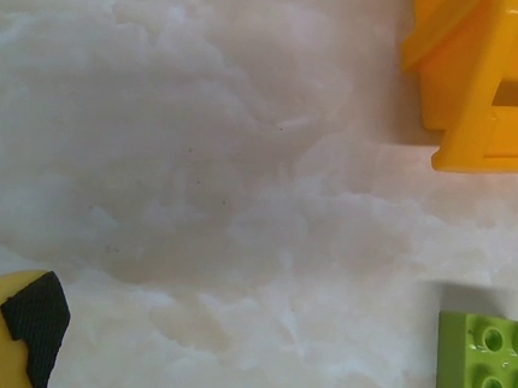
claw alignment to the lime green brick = Right 6.8 cm, down 7.8 cm.
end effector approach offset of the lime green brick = 4.4 cm.
